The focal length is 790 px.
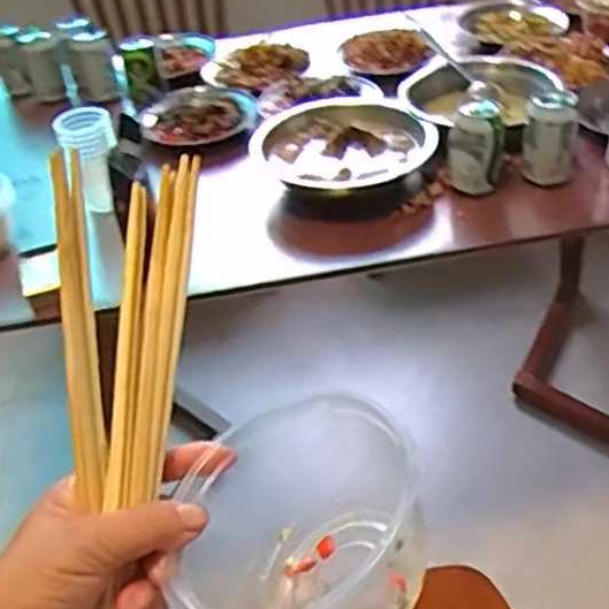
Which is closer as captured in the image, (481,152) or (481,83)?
(481,152)

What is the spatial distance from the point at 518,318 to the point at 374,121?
94.8 cm

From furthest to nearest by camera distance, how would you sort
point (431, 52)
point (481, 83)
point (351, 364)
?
1. point (351, 364)
2. point (431, 52)
3. point (481, 83)

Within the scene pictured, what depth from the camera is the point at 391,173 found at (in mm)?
1037

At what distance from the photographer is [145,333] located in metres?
0.368

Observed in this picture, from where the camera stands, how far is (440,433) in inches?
65.98

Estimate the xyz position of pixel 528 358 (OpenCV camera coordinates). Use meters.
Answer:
(0.519, 0.125, 1.827)

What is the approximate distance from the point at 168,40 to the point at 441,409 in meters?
0.949

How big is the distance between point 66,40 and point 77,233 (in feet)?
3.761

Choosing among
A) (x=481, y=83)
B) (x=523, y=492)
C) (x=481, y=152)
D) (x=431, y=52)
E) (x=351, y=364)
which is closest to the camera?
(x=481, y=152)

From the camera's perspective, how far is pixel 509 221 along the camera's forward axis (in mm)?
1052

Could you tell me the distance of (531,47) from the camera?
4.359 ft

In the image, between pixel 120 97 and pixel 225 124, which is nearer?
pixel 225 124

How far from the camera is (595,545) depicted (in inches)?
57.86

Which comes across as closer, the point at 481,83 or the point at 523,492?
the point at 481,83

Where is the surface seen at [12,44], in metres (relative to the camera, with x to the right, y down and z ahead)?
(-0.503, -0.447, 1.367)

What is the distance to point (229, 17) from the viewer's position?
6.956ft

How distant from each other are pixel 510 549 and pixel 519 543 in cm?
2.6

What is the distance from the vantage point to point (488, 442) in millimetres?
1670

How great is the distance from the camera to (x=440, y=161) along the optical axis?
1.059 meters

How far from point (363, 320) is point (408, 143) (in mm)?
941

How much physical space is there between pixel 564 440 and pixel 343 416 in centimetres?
141.8

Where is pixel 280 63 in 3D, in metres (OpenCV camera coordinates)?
(-0.043, -0.429, 1.409)
